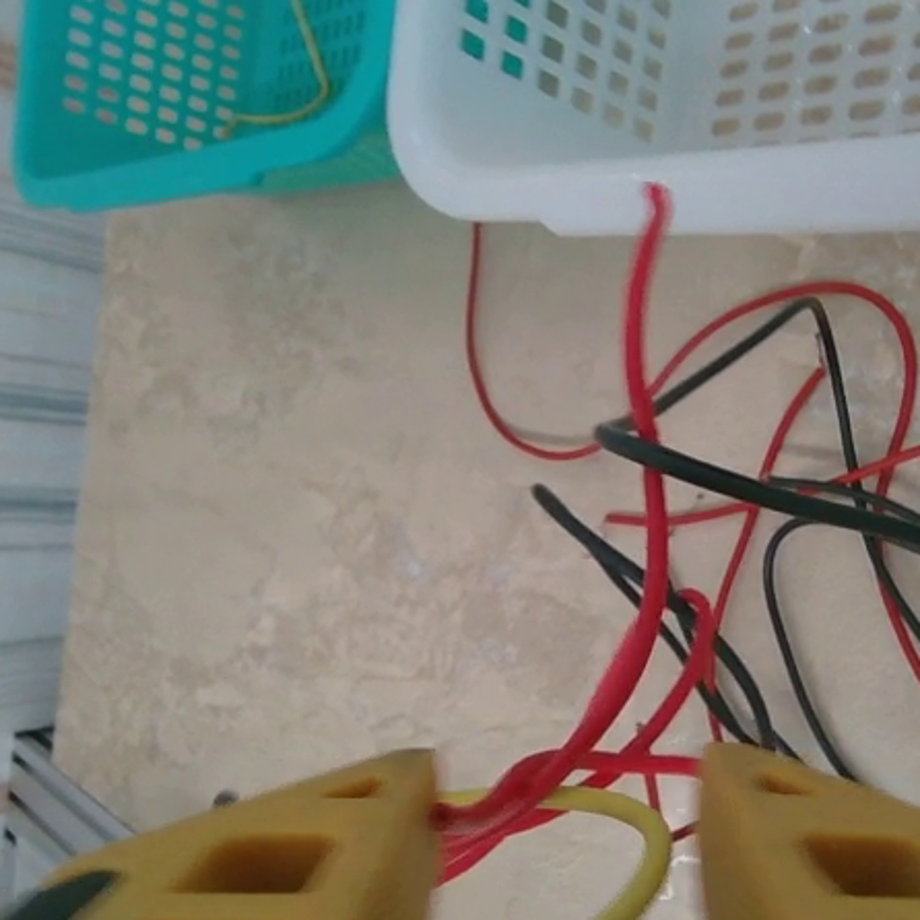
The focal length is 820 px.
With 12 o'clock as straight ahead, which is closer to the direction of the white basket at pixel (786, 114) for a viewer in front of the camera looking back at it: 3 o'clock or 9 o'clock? 9 o'clock.
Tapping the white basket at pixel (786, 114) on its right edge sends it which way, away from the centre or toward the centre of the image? Toward the centre.
